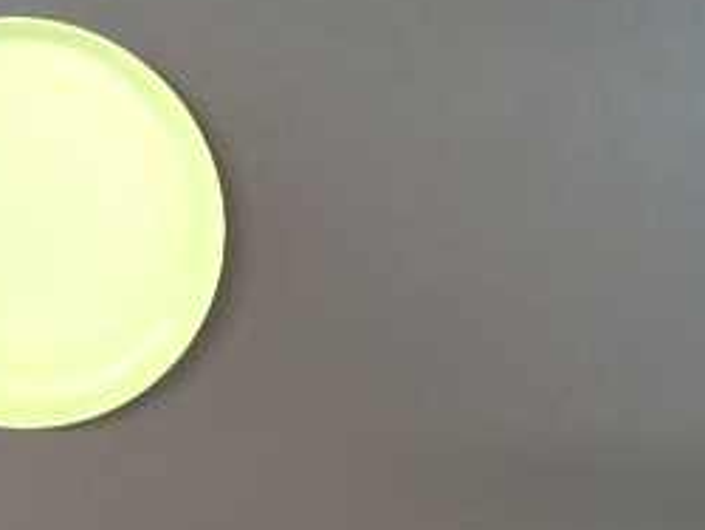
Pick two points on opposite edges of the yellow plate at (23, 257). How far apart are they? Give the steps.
Physical size ≈ 18.7 cm
Edge pixels: (22, 18), (22, 427)
Size in the image = 427 - 18 = 409 px
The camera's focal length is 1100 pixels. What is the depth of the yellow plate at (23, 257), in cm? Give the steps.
Distance = focal length * physical size / size in the image = 1100 * 18.7 / 409 = 50.3 cm
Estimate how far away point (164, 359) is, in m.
0.517
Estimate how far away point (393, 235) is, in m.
0.513
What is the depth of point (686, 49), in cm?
49.2
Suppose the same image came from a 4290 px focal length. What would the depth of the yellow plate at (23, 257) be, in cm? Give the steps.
Distance = focal length * physical size / size in the image = 4290 * 18.7 / 409 = 196.1 cm
